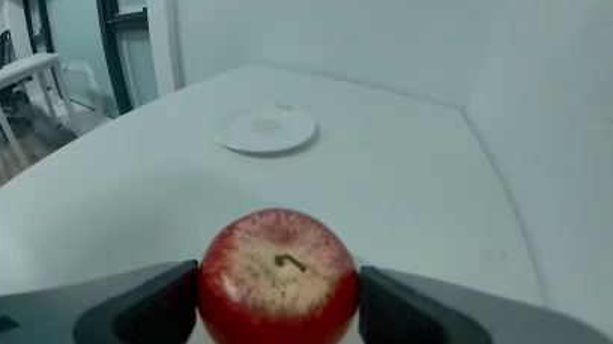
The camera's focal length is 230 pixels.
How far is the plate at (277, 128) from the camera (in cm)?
32.9
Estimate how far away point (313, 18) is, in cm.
52.6
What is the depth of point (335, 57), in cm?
55.3
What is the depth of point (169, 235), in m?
0.18
